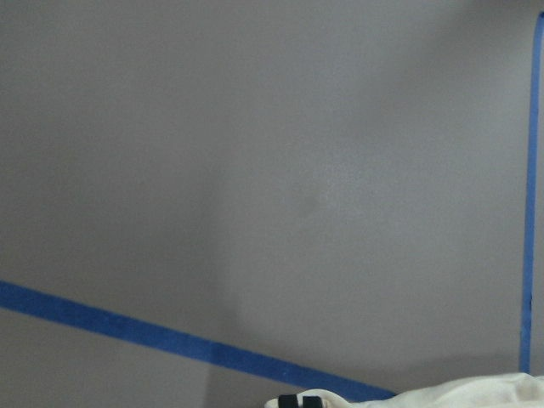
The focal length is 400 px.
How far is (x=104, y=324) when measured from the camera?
0.572ft

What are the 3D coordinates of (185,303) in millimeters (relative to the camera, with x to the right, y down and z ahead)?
(-41, 47, 189)

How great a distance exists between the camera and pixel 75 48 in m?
0.197

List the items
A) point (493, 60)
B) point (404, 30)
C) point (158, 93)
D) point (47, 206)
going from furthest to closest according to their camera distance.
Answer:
1. point (493, 60)
2. point (404, 30)
3. point (158, 93)
4. point (47, 206)

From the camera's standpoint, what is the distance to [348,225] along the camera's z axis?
0.763 feet

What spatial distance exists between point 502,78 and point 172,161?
274 mm

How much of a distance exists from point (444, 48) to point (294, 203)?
183mm

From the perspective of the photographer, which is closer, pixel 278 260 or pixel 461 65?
pixel 278 260

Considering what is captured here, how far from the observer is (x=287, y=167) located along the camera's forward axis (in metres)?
0.227

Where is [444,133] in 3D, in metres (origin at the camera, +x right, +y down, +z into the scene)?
(0.122, -0.051, 0.279)

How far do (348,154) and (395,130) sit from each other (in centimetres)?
4.4

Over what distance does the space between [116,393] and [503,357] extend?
0.231 m

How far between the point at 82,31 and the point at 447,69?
0.246m

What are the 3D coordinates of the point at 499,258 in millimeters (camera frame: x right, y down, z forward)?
(155, 36, 270)

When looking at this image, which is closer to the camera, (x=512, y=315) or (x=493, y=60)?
(x=512, y=315)

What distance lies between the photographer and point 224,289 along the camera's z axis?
19.7 centimetres

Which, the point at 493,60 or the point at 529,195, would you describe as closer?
the point at 529,195

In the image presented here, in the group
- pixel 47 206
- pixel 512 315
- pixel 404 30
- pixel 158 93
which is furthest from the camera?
pixel 404 30

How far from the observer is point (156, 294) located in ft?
0.608

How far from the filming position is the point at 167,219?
7.69 inches

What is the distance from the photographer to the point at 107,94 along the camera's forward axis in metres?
0.198

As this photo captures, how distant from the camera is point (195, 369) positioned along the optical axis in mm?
184

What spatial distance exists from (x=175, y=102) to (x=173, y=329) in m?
0.116
